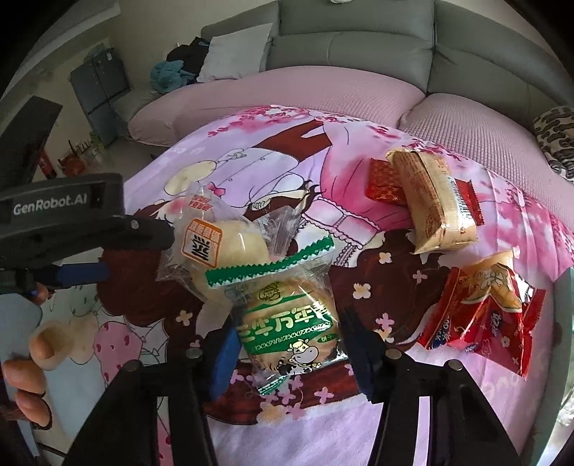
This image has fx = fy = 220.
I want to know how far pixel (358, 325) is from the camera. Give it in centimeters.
It's roughly 9.4 cm from the lens.
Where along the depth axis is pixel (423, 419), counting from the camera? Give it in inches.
About 3.3 in.
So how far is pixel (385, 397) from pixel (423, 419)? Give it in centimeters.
Estimated: 6.8 cm.
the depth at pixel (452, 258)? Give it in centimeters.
13.9 cm or so.
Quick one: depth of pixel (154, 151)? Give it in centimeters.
Maybe 96.6 cm.
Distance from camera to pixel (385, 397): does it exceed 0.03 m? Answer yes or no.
Yes.
